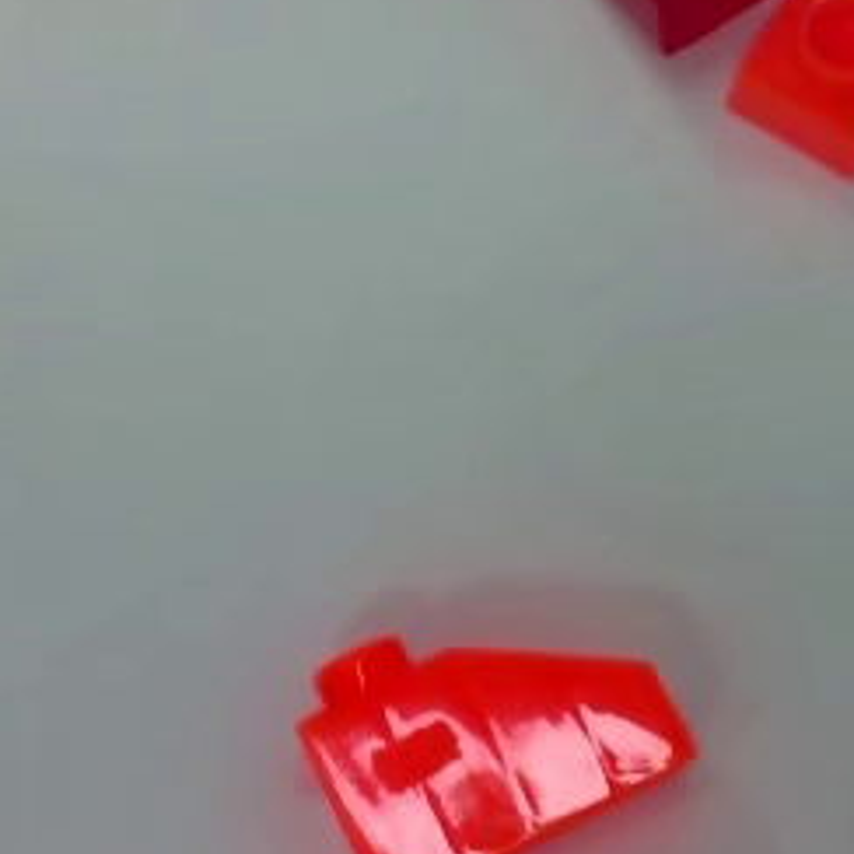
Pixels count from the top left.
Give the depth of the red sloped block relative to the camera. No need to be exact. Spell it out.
One hundred ninety-four millimetres
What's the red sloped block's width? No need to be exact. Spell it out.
Twenty millimetres
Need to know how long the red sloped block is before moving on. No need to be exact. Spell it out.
Thirty millimetres
